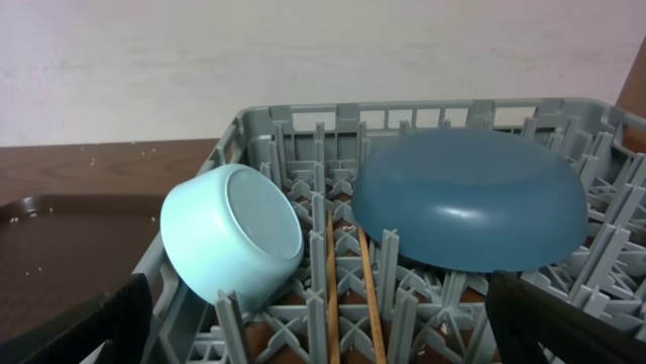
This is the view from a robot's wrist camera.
the light-blue cup width across (centimeters): 10.5
3D dist the large blue bowl seen at <476, 193> to the light-blue cup seen at <232, 236> (centimeters): 17.4
